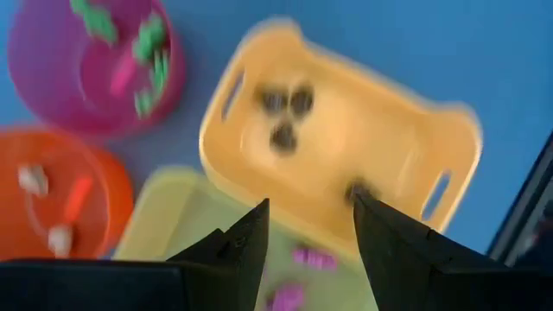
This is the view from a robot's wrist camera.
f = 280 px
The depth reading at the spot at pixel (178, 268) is 35 millimeters.
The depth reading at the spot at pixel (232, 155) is 212 millimeters.
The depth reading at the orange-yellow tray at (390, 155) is 217 millimeters.
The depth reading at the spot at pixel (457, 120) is 166 millimeters.
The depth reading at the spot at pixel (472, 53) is 215 millimeters.
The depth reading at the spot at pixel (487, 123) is 217 millimeters.
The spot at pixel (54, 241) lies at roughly 226 millimeters from the camera.
